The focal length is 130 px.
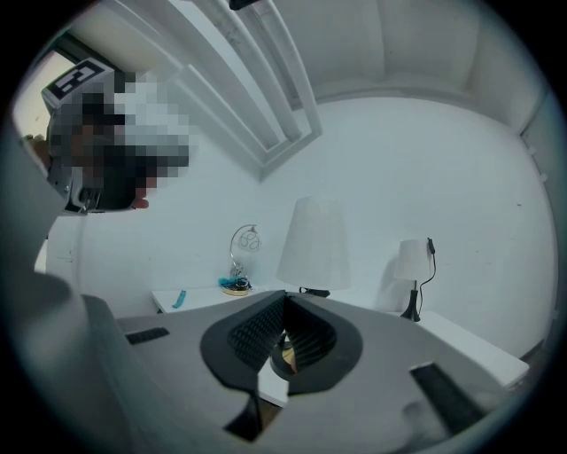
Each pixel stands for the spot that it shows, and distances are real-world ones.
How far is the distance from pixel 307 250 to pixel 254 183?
0.96m

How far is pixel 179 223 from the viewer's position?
0.57 metres

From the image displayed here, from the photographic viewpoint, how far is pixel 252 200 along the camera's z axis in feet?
3.46

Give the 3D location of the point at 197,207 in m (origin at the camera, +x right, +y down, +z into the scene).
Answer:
(-0.476, -0.099, 0.651)

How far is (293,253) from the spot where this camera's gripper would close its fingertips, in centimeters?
15.5

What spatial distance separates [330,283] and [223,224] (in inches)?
30.40

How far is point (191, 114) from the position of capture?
1.708 ft

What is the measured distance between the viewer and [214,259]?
768 mm

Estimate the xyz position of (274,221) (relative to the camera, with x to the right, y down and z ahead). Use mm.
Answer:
(-76, -36, 980)

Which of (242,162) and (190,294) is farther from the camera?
(242,162)

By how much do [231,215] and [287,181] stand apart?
1.611 ft

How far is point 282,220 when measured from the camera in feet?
3.13

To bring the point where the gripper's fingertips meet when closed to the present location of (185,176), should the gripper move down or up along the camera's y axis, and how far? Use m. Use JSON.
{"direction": "up", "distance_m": 0.305}

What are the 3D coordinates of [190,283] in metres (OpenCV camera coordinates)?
(-0.522, 0.316, 0.617)

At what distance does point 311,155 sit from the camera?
98.4cm

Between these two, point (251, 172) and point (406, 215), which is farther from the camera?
point (251, 172)

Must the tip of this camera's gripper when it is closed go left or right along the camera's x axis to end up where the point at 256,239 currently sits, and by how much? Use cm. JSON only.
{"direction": "left", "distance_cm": 15.9}

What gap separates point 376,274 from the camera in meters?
0.66

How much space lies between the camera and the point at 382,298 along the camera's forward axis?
619 mm

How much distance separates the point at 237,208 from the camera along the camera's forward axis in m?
0.93

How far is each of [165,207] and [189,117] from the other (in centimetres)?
50.5

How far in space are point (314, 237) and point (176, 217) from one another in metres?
0.66

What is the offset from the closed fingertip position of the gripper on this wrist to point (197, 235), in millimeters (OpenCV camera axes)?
(-474, -2, 553)

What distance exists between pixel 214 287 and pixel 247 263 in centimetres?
30.6

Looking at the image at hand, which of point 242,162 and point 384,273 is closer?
point 384,273
